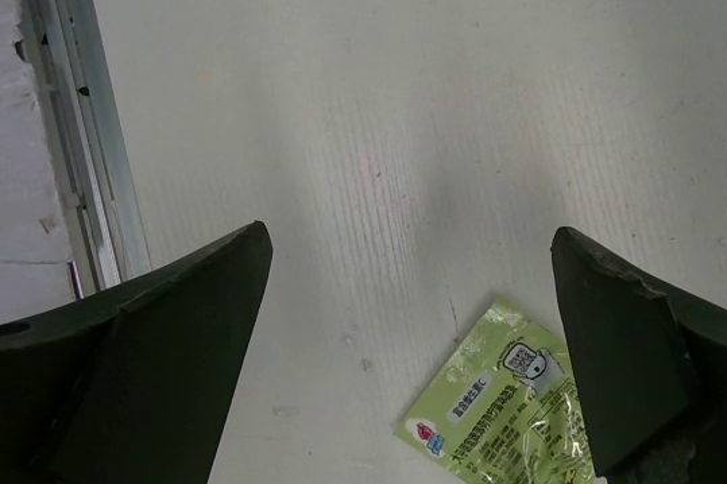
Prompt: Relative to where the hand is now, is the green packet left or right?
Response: right

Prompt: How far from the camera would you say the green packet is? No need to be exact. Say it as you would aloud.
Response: twenty-five centimetres

